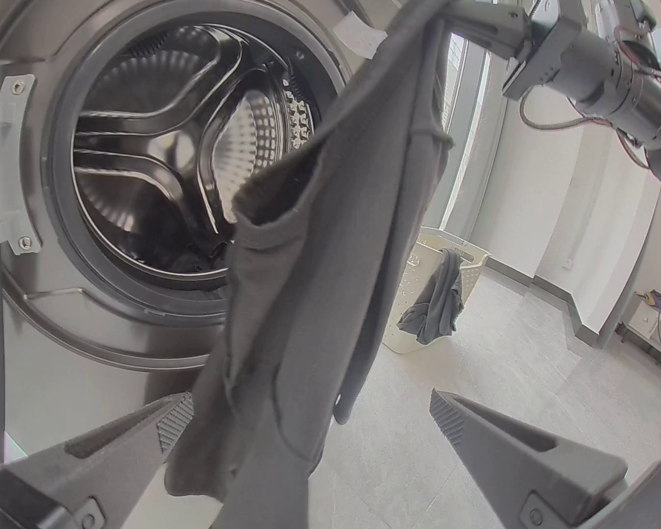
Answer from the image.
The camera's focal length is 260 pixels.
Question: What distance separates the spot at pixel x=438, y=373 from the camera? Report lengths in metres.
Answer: 0.729 metres

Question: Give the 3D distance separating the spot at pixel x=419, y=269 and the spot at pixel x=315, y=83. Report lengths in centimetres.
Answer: 53.6 centimetres

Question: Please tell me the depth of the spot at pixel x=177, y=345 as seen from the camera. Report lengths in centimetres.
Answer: 25.0 centimetres

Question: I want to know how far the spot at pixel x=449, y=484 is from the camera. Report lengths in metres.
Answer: 0.399 metres

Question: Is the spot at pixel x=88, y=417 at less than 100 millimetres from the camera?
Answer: No

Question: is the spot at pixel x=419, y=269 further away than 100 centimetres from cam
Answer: No

